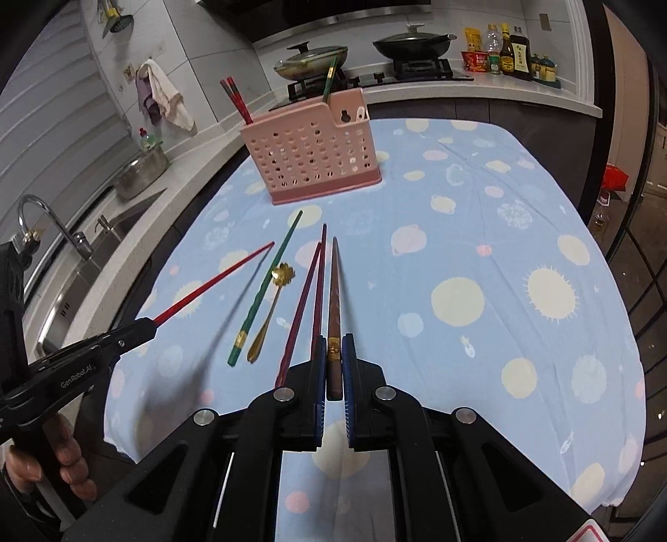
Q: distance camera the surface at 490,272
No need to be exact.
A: Approx. 0.23 m.
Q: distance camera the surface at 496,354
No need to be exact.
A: Approx. 0.18 m.
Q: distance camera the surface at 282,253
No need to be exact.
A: Approx. 0.32 m.
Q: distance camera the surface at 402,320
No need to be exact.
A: Approx. 0.22 m.
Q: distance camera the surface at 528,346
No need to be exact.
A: Approx. 0.17 m.
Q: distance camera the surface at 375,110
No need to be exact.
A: Approx. 0.68 m.
